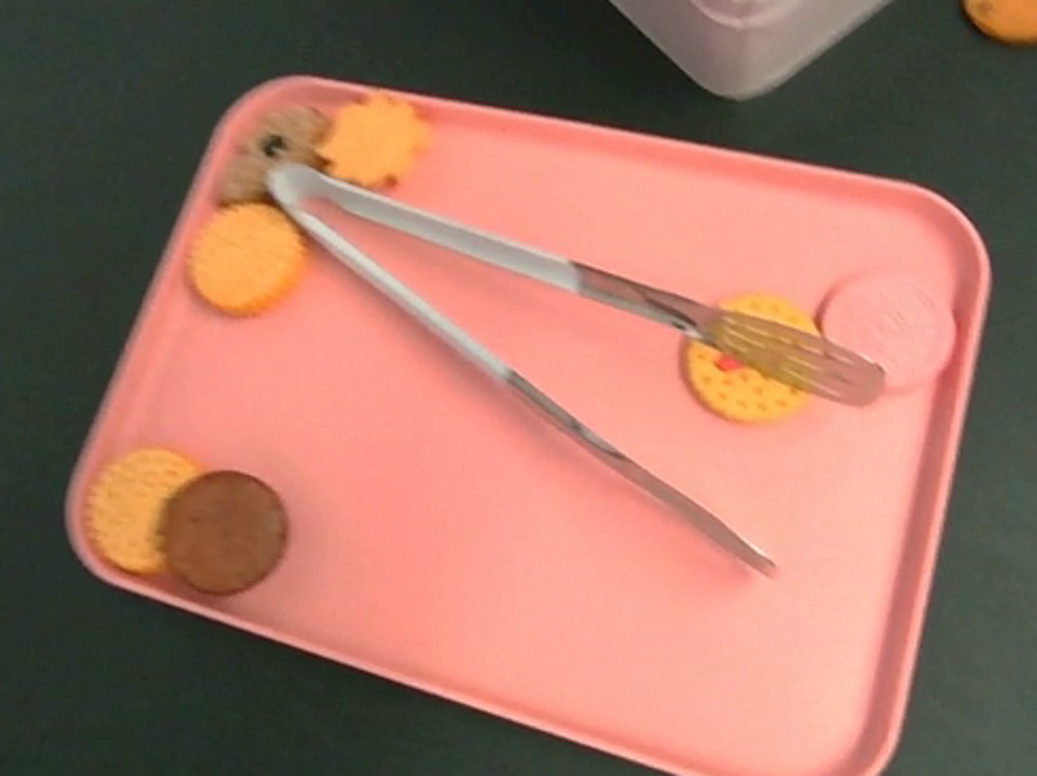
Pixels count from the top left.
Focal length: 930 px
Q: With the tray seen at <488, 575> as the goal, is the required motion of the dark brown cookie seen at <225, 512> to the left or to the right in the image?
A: right
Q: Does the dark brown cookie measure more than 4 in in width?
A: nope
